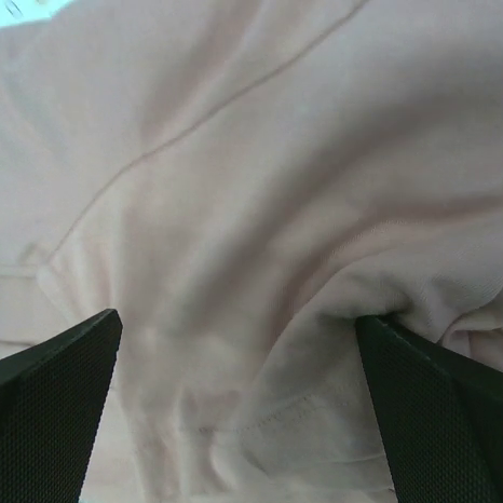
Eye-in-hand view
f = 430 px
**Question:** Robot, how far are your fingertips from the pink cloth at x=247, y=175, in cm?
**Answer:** 5.2

